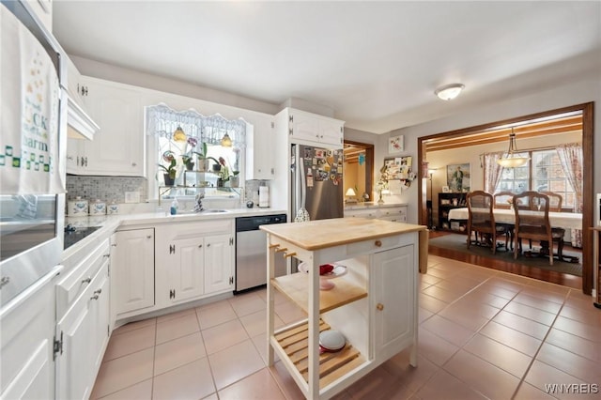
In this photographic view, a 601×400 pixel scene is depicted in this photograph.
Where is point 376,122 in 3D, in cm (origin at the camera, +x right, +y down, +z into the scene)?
(141, -145, 420)

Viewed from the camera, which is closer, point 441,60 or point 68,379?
point 68,379

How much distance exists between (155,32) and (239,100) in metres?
1.23

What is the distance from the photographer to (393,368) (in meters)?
1.47

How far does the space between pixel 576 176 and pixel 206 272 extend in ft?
24.1

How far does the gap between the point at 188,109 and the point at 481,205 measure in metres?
5.15

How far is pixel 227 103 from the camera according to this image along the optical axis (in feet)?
9.57

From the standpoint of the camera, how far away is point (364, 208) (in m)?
3.95

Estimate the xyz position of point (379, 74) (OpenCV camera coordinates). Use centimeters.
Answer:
(88, -140, 251)

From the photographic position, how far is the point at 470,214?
4.39 m

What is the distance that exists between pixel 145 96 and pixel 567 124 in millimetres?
7007

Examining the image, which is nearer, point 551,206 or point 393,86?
point 393,86

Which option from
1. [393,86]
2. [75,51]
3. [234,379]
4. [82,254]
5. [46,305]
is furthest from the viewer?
[393,86]

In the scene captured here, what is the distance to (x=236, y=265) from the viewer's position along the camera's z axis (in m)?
2.43

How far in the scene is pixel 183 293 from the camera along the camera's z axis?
84.3 inches

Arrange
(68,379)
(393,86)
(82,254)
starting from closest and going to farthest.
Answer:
(68,379)
(82,254)
(393,86)

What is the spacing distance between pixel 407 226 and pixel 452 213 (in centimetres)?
444

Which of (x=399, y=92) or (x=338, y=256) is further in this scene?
(x=399, y=92)

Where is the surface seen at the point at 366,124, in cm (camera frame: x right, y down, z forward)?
(127, -145, 432)

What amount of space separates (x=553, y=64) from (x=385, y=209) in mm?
2697

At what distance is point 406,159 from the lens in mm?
4508

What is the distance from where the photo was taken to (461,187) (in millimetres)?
6652

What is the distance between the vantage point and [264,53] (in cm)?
211
